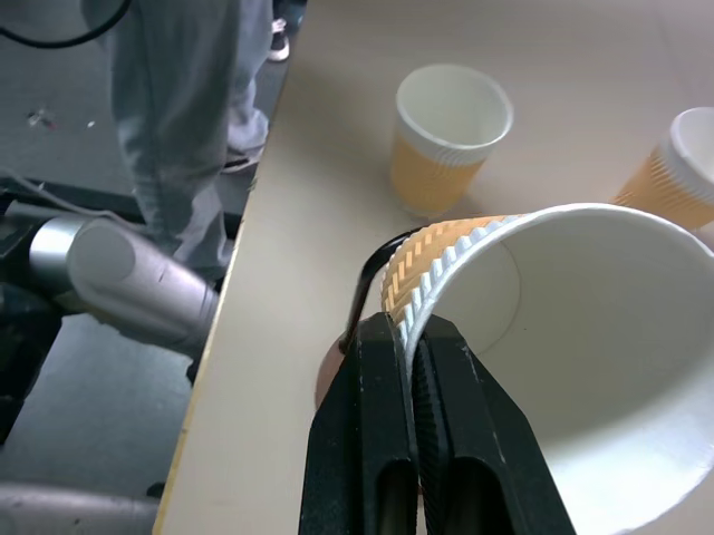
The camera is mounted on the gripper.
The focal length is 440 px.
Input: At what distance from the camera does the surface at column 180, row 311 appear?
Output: In this image, the depth of the surface at column 180, row 311 is roughly 42.2 centimeters.
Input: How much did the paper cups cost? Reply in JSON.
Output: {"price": null, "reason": "can't tell from the photo"}
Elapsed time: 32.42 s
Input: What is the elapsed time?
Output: The elapsed time is 32.42 s.
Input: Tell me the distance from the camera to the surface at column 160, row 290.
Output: Judging by eye, the surface at column 160, row 290 is 40.0 centimeters from the camera.
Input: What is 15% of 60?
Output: It is 9
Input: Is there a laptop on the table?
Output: No, there is no laptop on the table.
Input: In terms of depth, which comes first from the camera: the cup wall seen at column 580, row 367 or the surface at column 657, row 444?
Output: Of the surface at column 657, row 444 and the cup wall seen at column 580, row 367, the one nearer the lens is the surface at column 657, row 444.
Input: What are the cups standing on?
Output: A pale tabletop
